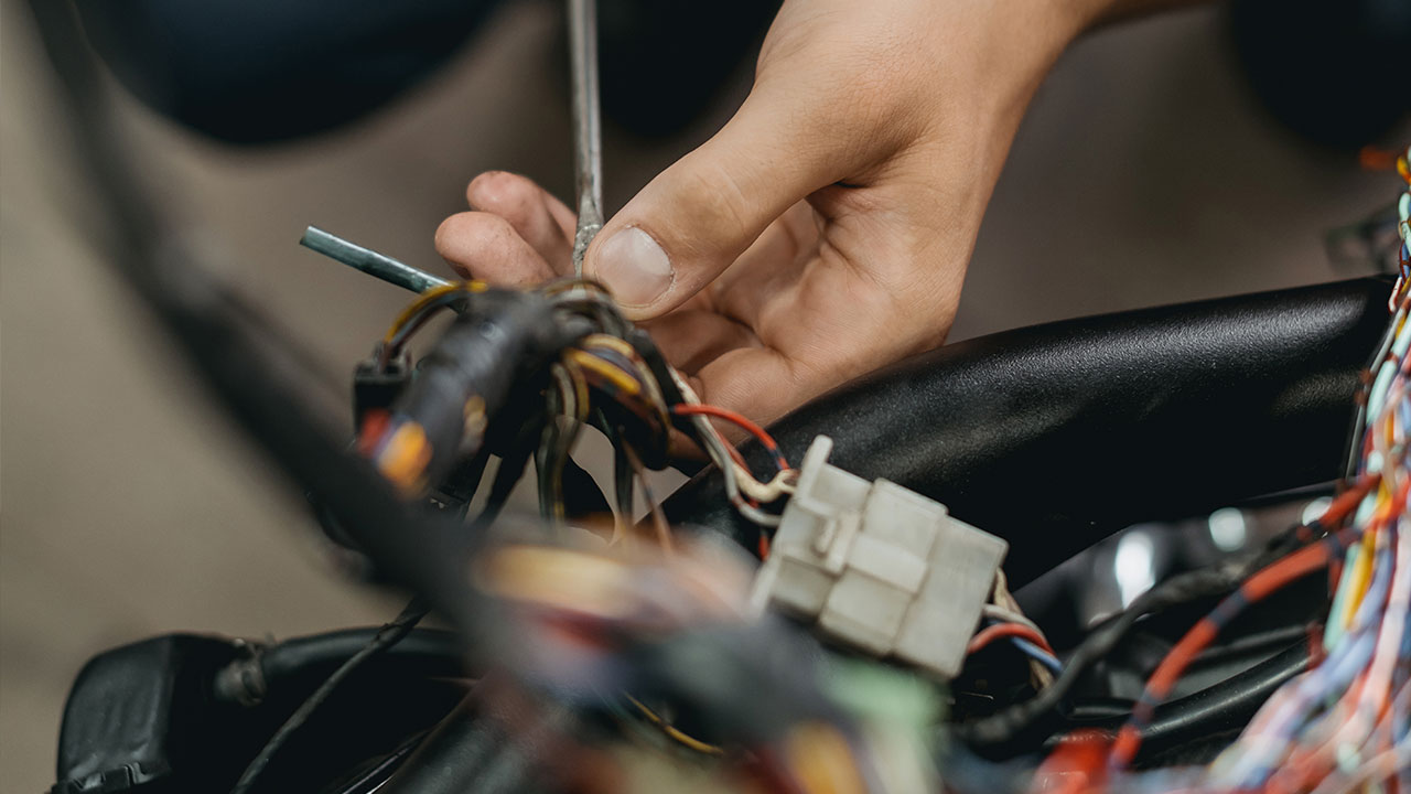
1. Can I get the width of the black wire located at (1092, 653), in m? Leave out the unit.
0.004
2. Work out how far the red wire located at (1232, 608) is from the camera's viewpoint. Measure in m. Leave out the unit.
0.204
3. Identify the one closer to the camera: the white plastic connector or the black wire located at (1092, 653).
black wire
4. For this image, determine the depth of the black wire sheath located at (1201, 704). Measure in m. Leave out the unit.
0.246
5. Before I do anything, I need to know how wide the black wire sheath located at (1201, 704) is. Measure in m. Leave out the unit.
0.009
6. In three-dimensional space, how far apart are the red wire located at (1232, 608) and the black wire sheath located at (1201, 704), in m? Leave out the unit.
0.051
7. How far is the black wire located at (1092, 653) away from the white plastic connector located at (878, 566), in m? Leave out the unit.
0.047
